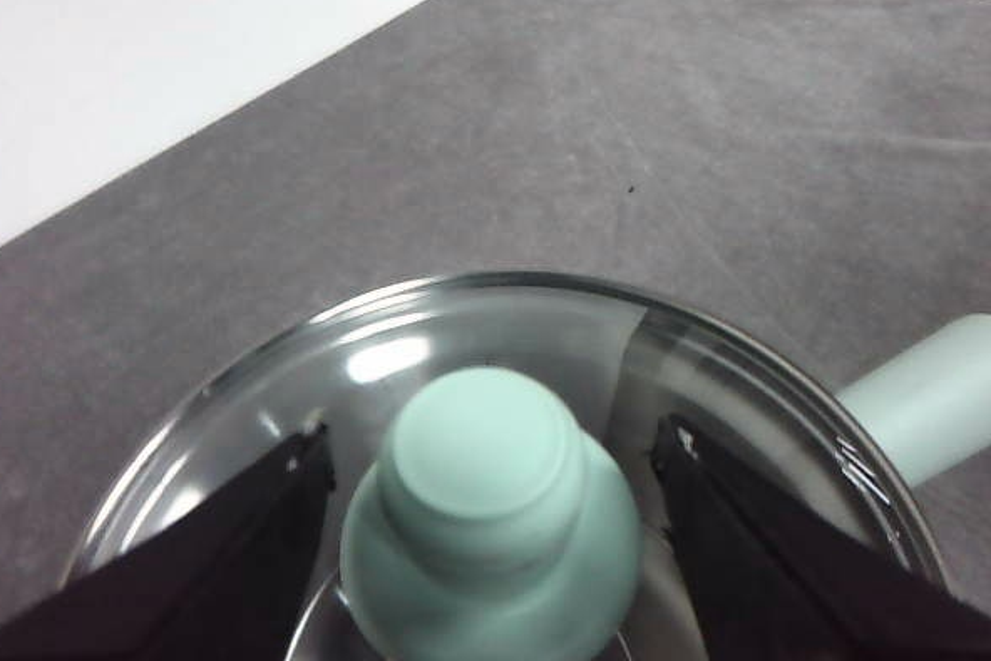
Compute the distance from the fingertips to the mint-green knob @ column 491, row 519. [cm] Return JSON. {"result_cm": 2.3}
